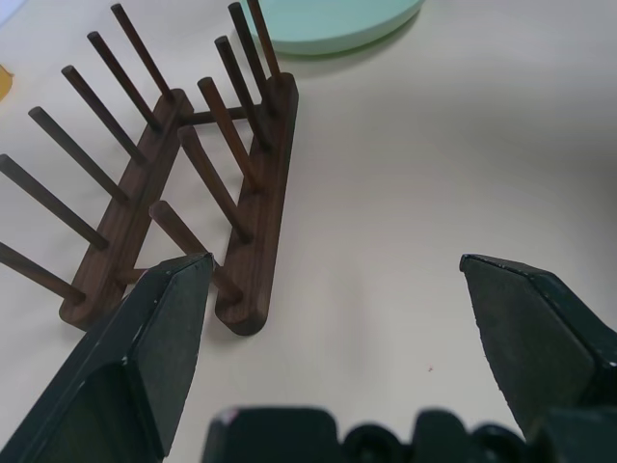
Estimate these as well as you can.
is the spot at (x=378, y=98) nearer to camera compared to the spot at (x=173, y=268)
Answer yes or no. No.
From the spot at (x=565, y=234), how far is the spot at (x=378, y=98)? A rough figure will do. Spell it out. One hundred forty-six millimetres.
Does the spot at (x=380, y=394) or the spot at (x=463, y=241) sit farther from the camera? The spot at (x=463, y=241).
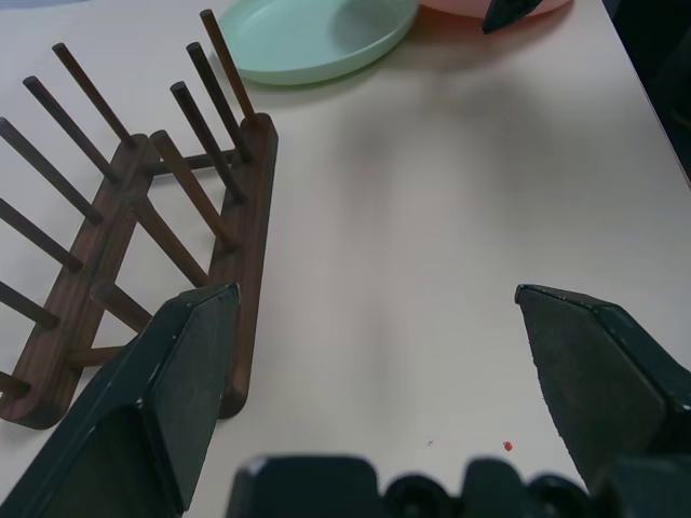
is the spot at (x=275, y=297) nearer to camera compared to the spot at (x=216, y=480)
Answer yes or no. No.
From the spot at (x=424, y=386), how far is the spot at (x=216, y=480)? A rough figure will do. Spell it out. Ninety-two millimetres.
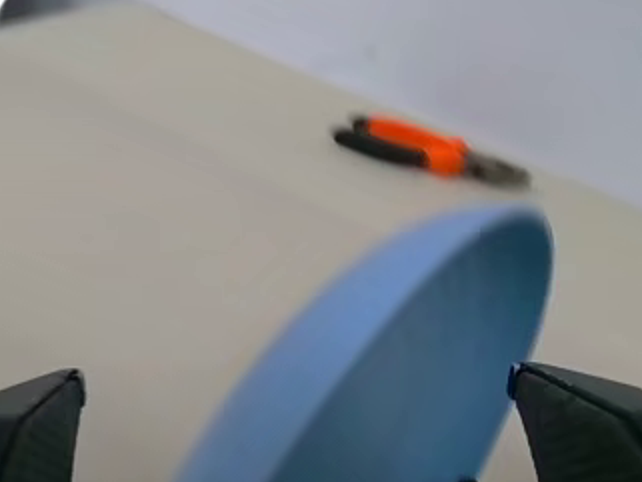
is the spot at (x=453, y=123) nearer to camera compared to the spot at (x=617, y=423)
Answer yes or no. No.
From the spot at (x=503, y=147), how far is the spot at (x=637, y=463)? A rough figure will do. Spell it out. Five hundred eighty-six millimetres.
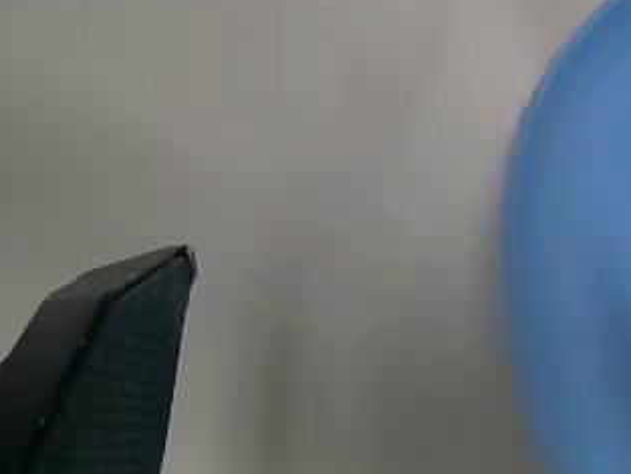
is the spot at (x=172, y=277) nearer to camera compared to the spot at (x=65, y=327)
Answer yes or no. No.
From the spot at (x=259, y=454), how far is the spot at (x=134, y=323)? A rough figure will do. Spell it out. One hundred six millimetres.
